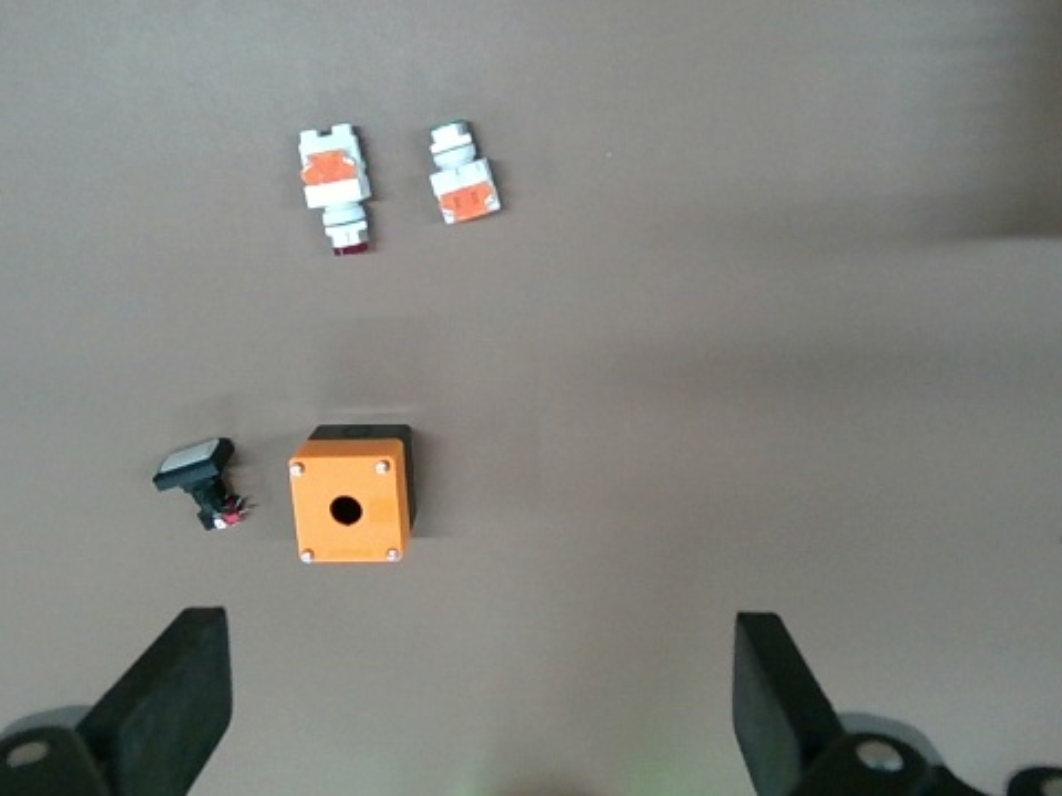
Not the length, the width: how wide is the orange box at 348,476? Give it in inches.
Looks like 3.2 inches.
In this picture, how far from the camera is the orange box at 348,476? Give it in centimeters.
57.1 centimeters.
